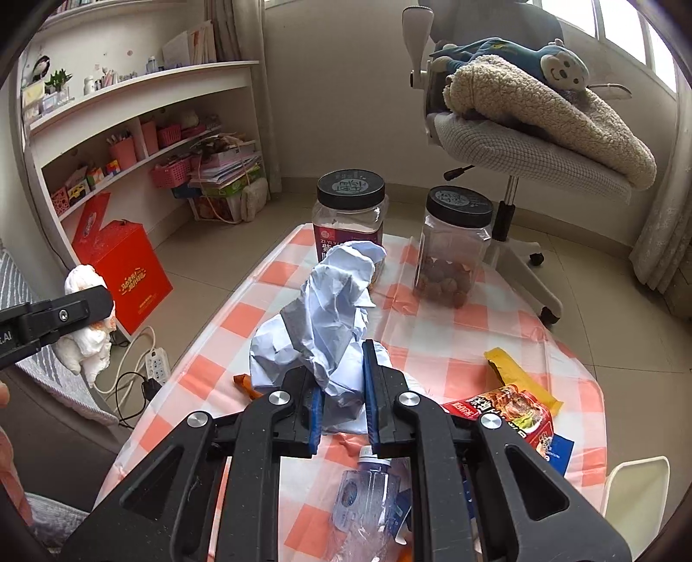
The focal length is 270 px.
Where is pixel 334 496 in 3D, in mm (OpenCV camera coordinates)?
(-12, 215, 204)

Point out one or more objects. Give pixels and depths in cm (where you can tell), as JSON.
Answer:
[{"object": "yellow wrapper", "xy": [510, 374], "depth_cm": 26.1}, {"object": "orange scrap", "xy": [247, 385]}, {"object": "red snack packet", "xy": [510, 411], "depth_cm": 19.0}, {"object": "checked desk", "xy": [437, 342], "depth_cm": 34.0}, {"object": "plastic bottle", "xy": [368, 502], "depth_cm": 16.7}]

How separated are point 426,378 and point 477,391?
0.069m

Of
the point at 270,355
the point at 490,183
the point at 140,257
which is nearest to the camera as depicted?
the point at 270,355

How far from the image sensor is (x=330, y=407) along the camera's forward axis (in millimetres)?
102

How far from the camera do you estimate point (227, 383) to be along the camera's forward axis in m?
0.306

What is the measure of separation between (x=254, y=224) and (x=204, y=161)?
377 millimetres

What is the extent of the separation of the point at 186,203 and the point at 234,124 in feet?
1.618

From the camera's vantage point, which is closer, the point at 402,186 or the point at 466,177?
the point at 466,177

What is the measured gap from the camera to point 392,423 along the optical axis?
0.232 ft

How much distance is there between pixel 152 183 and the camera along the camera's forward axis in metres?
0.964

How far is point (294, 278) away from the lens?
45.2cm

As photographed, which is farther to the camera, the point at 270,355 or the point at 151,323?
the point at 151,323

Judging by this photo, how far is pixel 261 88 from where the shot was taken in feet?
3.040

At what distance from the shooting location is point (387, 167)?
1142 mm

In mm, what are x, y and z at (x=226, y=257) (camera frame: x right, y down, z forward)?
(-469, -100, 975)

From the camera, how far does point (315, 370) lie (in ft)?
0.275

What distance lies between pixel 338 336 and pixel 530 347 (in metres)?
0.360
